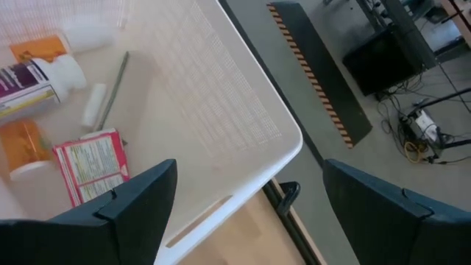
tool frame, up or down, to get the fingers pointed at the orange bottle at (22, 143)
In the gripper's own frame, pointing straight at the orange bottle at (22, 143) requires the gripper to move down.
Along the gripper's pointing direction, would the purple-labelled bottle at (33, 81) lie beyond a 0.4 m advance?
No
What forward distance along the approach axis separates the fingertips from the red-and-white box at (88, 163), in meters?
The remaining forward travel before the fingers are even with the red-and-white box at (88, 163) is 0.18 m.
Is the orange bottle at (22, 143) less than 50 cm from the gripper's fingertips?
Yes
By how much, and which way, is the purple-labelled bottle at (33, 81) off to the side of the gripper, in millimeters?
I need to move sideways to line up with the purple-labelled bottle at (33, 81), and the move is 272 mm left.
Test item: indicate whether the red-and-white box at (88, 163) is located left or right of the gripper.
Relative to my fingers, the red-and-white box at (88, 163) is on my left.
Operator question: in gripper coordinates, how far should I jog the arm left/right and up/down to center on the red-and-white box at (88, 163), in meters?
To line the gripper up with the red-and-white box at (88, 163) in its own frame, it should move 0.20 m left and 0.09 m down.
